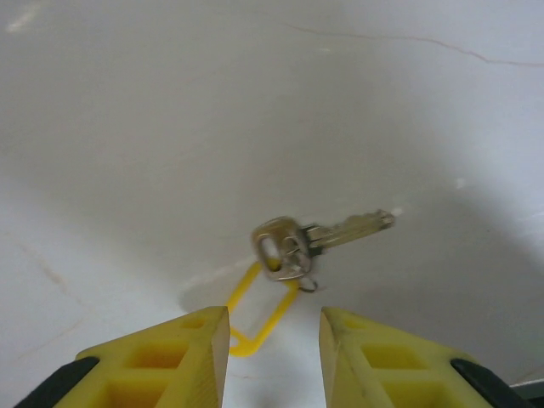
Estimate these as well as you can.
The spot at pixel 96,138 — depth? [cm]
12.8 cm.

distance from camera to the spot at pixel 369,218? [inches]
4.8 in.

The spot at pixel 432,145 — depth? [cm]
11.0 cm.

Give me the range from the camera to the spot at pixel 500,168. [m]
0.109 m.

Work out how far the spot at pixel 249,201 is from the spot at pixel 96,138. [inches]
2.5 in.

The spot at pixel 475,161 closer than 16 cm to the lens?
Yes.

